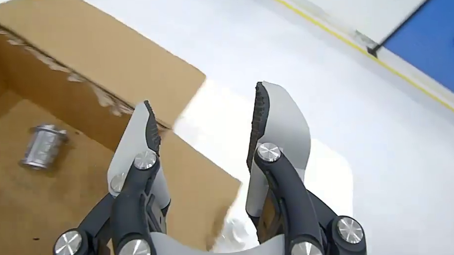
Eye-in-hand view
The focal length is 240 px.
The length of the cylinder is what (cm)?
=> 6.6
